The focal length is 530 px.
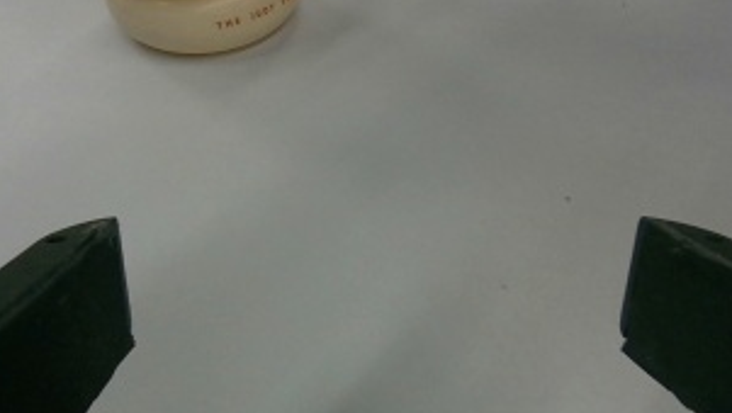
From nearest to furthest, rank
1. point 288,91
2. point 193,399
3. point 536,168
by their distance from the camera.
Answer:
point 193,399 → point 536,168 → point 288,91

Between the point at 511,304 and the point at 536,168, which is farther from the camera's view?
the point at 536,168

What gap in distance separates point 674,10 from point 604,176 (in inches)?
6.03

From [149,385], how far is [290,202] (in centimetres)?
8.4

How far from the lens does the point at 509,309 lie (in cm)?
18.6

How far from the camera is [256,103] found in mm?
248

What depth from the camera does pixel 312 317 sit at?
18.0 cm

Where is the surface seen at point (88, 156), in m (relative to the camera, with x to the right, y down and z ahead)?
(-0.121, -0.022, 0.222)

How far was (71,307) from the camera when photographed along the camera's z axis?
7.2 cm

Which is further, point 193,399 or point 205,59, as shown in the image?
point 205,59

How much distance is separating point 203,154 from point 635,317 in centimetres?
18.3

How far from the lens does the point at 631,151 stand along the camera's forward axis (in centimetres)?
23.8

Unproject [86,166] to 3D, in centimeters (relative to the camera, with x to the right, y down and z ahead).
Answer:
(-12.0, -1.7, 21.9)

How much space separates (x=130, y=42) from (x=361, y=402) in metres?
0.22

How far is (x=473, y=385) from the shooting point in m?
0.17

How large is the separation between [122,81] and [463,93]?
0.17m

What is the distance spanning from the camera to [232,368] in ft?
0.55

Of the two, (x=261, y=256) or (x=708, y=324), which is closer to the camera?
(x=708, y=324)

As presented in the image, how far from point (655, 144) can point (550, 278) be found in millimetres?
94

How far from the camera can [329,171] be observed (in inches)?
8.76

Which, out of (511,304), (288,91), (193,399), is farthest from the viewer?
(288,91)

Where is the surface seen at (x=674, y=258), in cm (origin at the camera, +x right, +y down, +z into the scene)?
(4.7, 0.8, 8.3)

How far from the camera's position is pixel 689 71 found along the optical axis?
275mm
